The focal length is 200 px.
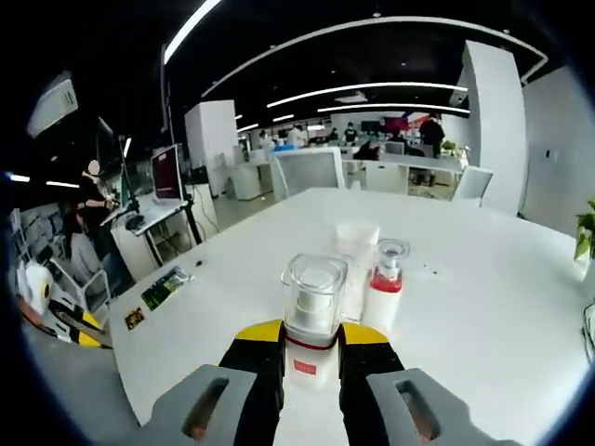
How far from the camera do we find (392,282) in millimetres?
198

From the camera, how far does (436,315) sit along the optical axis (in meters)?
0.273

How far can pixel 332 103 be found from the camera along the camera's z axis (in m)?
4.852

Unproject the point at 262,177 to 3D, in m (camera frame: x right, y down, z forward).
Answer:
(-0.966, -1.147, 3.818)

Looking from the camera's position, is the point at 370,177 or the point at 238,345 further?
the point at 370,177

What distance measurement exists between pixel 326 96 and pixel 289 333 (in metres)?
6.060

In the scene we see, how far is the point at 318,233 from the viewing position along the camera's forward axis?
0.603m

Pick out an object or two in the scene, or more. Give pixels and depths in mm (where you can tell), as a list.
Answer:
- clear-capped bottle [312,308]
- red-banded bottle [384,285]: 201 mm
- white tube [356,243]: 217 mm

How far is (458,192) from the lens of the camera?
1149 mm

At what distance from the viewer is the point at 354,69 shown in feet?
9.866

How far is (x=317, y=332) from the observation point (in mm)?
88

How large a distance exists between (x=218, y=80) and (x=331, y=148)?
3.710 metres

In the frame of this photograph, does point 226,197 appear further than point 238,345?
Yes

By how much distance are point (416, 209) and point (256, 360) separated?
0.795m

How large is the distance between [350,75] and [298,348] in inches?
196.55

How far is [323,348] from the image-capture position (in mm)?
92

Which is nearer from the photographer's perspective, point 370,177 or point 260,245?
point 260,245

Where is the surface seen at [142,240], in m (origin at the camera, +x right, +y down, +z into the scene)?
(-1.496, 0.062, 1.285)
